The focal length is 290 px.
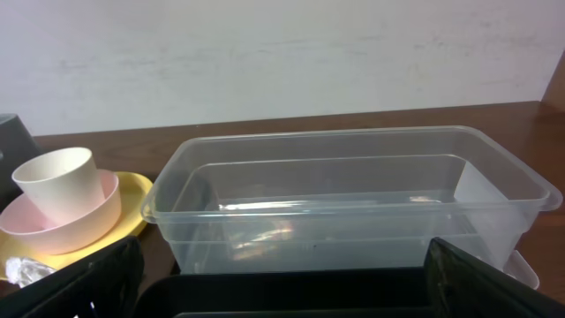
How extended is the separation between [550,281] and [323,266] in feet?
0.68

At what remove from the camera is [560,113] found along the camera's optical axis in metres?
0.58

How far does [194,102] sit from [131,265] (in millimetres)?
565

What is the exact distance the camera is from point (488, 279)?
6.5 centimetres

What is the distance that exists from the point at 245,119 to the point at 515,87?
598 mm

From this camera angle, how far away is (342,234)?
0.23 m

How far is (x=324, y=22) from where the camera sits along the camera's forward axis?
54.5 centimetres

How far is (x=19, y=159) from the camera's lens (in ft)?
1.49

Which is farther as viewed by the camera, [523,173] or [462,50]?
[462,50]

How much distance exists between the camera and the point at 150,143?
56.1 cm

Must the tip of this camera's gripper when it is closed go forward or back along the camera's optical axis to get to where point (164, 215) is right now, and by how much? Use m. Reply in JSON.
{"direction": "forward", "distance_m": 0.124}

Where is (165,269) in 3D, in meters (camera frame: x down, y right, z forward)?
(0.116, -0.118, 0.294)

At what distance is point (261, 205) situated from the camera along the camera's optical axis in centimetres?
37.2

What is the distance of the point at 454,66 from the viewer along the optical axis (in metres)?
0.60

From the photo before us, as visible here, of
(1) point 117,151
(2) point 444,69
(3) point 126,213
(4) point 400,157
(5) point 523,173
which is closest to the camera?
(5) point 523,173

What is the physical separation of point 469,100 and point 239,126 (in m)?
0.51

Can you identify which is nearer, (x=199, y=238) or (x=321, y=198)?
(x=199, y=238)

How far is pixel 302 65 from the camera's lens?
58.4cm

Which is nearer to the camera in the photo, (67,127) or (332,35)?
(332,35)

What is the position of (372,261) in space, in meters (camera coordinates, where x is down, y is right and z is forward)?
(0.088, 0.079, 0.244)

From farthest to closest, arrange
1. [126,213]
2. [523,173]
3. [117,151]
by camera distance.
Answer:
[117,151]
[126,213]
[523,173]

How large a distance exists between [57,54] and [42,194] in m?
0.40

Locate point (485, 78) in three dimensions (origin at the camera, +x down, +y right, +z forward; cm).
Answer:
(-17.1, 44.3, 61.0)

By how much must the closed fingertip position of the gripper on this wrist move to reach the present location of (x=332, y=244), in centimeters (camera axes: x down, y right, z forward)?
(3.5, 4.3, 13.7)

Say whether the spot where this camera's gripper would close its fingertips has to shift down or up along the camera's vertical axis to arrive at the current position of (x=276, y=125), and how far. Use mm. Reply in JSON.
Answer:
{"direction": "up", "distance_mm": 102}

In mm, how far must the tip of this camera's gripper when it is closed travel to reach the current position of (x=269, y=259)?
159

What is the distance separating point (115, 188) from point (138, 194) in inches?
2.87
